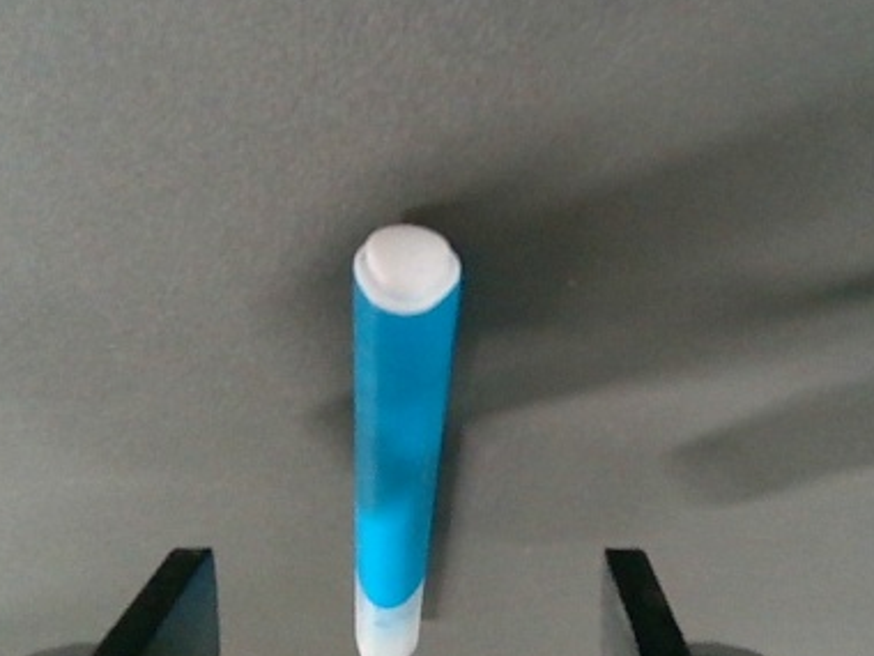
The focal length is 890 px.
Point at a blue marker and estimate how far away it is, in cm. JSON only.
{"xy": [408, 270], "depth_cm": 12.7}
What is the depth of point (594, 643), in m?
0.219
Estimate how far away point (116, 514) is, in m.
0.204
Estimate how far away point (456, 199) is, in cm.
12.8
